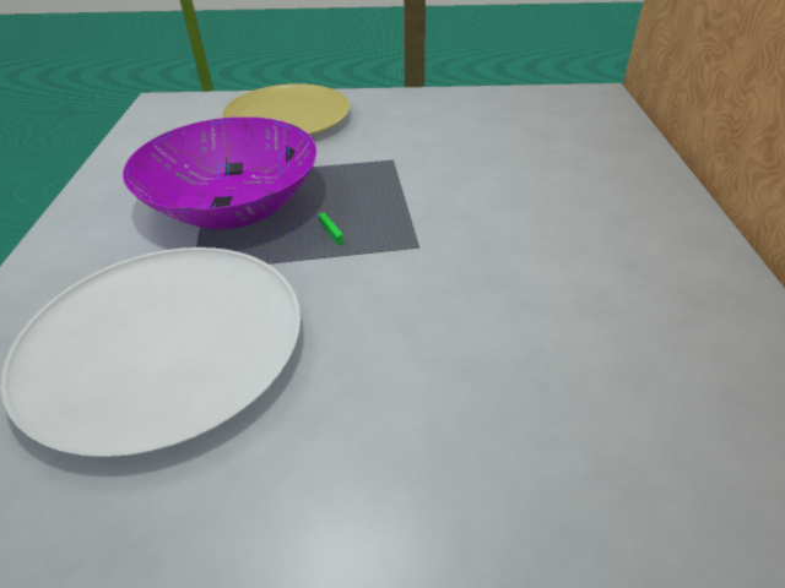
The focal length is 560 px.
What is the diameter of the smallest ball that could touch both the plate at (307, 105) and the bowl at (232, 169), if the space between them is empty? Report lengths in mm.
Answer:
about 43 mm
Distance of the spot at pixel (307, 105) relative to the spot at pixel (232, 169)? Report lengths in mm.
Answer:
about 232 mm
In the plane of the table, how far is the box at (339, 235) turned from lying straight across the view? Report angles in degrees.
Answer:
about 61°
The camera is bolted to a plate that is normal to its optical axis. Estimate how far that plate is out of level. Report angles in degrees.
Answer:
about 48°
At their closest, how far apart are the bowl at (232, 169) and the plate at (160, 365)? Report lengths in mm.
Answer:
about 33 mm
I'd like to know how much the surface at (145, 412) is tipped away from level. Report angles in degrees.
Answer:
about 0°
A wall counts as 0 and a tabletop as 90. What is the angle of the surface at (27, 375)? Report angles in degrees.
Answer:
about 68°
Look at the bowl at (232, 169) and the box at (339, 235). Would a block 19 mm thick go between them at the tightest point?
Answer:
yes
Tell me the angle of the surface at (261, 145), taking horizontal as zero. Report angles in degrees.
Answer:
about 50°
